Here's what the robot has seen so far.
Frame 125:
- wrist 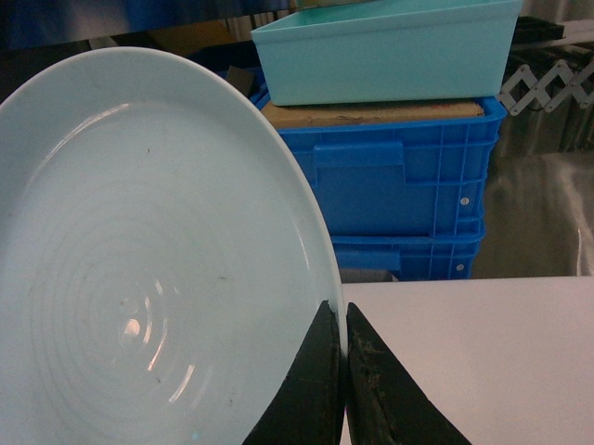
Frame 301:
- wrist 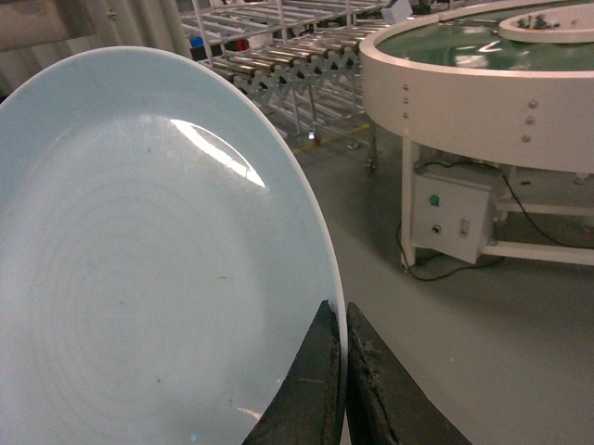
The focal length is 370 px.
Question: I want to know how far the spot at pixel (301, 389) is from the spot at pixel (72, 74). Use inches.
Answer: 5.1 inches

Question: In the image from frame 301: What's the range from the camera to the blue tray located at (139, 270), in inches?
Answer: 5.3 inches

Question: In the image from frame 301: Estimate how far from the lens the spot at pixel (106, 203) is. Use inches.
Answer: 5.5 inches

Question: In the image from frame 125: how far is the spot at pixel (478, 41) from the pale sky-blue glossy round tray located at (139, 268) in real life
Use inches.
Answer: 17.4 inches

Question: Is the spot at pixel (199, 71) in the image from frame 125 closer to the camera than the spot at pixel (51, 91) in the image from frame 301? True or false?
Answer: True

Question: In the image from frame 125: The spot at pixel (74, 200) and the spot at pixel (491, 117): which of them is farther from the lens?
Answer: The spot at pixel (491, 117)

